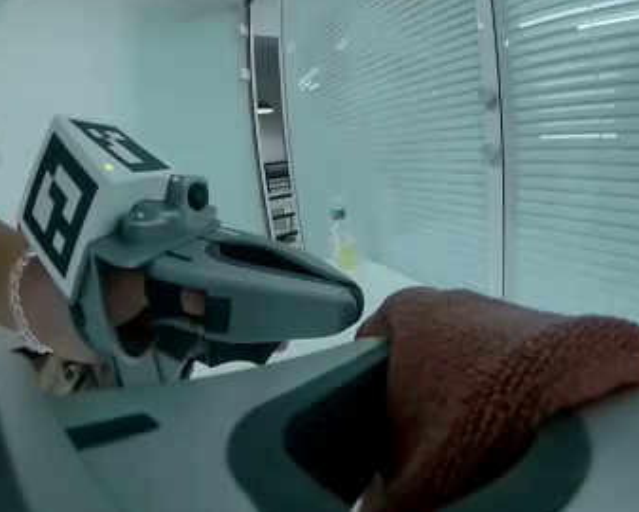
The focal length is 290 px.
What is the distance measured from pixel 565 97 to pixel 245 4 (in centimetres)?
225.3

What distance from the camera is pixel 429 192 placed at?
59.7 centimetres

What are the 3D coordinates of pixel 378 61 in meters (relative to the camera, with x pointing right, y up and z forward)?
(0.123, 0.496, 0.623)

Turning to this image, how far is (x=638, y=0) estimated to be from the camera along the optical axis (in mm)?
115

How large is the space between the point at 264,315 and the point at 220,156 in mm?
2059

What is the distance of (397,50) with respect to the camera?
21.75 inches

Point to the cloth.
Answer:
(503, 372)

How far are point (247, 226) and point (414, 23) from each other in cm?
186.2

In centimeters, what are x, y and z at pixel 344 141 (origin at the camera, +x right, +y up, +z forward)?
(6.5, 36.1, 87.1)

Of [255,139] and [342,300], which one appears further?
[255,139]

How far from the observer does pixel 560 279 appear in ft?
1.201

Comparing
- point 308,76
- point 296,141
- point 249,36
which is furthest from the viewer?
point 249,36

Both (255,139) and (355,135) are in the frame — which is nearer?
(355,135)

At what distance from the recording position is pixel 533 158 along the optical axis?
347 millimetres

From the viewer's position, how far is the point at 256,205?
2.154 meters

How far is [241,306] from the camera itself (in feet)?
0.475

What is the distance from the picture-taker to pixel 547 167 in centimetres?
33.2

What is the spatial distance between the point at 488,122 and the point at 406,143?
0.247m
